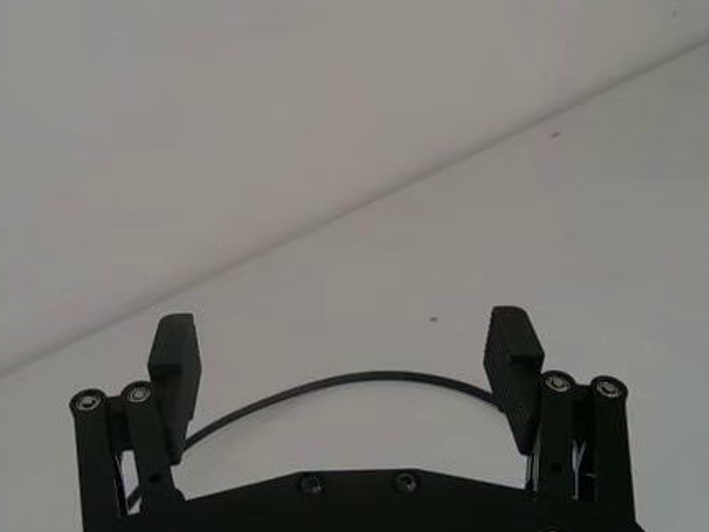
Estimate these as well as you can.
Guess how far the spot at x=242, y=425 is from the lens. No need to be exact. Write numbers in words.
fourteen inches

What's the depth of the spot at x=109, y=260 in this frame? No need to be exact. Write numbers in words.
seventeen inches

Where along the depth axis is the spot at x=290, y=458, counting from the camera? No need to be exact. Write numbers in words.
thirteen inches

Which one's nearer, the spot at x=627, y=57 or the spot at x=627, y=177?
the spot at x=627, y=177

